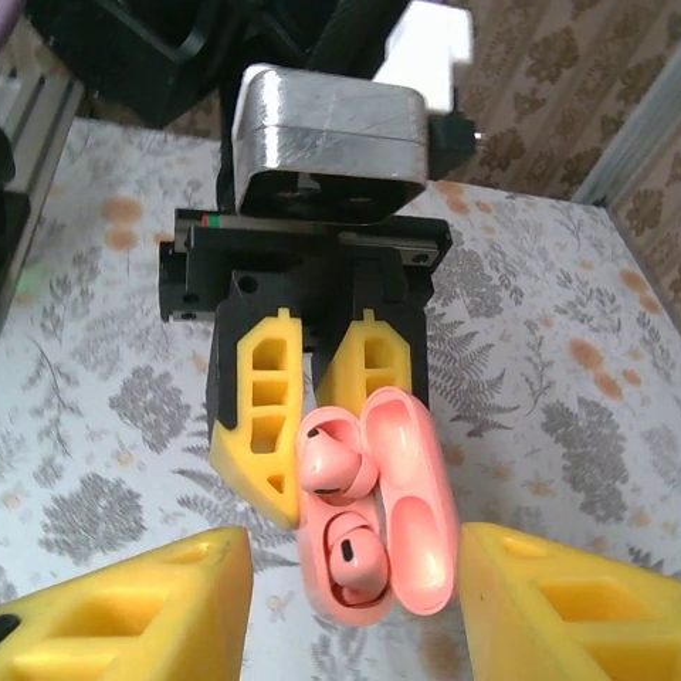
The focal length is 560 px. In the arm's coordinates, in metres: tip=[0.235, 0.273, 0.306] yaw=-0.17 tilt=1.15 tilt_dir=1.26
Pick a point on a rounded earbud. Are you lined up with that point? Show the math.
Rounded earbud: at (359, 563)
Going straight down, the gripper lands: below the image
Gap right in the image ≈ 0.016 m
Gap up in the image ≈ 0.013 m
Image right, in the arm's axes = (cos(yaw), sin(yaw)) = (cos(-0.17), sin(-0.17)) = (0.986, -0.169)
Image up, in the arm's axes = (-sin(yaw), cos(yaw)) = (0.169, 0.986)
Move = gap right · image right + gap up · image up = 0.016 · (0.986, -0.169) + 0.013 · (0.169, 0.986) = (0.018, 0.010) m
Goal = tip + move = (0.235, 0.273) + (0.018, 0.010) = (0.253, 0.283) m
Length of the move = √(0.018² + 0.010²) = 0.021 m
Lined up (within 0.02 m)? 0.021 ≥ 0.02, so no
